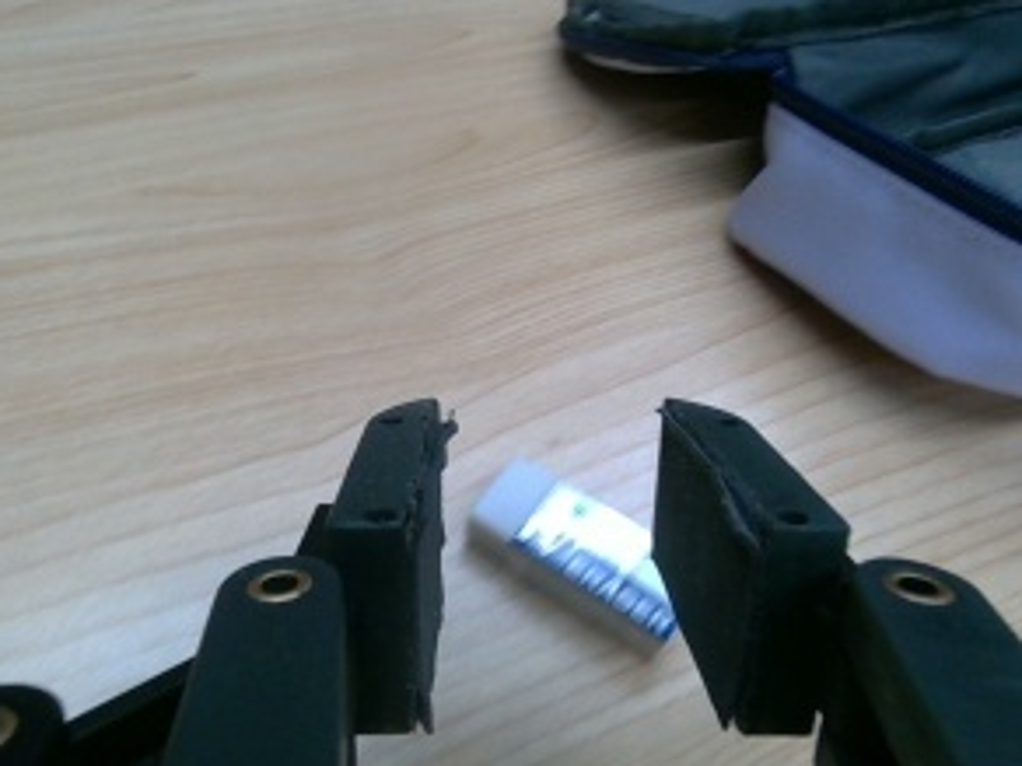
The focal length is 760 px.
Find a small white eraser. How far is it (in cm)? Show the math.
Location: (568, 547)
Endpoints: (558, 596), (613, 507)
Apparent size = sqrt((613 - 558)^2 + (596 - 507)^2) = 105 px
Physical size ≈ 2.0 cm
Depth = focal length * physical size / apparent size = 760 * 2.0 / 105 = 14.5 cm
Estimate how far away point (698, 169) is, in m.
0.233
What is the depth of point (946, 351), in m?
0.159
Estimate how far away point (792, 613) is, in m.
0.073
